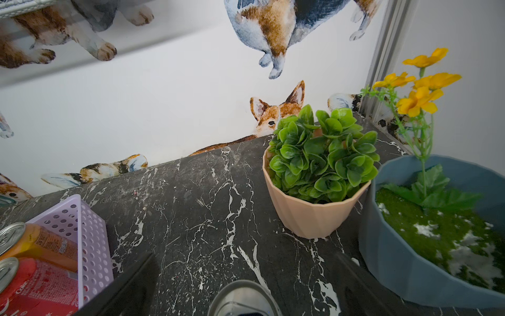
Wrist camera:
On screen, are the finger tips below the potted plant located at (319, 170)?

Yes.

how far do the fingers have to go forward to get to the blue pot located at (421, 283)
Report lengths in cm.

3.6 cm.

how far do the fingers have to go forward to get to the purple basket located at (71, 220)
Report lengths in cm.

20.3 cm.

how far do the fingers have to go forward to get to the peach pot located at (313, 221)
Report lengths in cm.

10.6 cm.

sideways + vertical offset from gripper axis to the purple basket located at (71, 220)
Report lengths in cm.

Left 35.4 cm and down 17.2 cm.

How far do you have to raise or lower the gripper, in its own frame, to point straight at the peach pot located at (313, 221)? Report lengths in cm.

Down 7.6 cm.

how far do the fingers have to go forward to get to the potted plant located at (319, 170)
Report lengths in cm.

11.9 cm.

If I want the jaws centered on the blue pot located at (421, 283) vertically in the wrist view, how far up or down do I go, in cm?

Down 7.8 cm.

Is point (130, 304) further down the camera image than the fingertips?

Yes.

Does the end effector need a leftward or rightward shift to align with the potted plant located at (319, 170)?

Right.

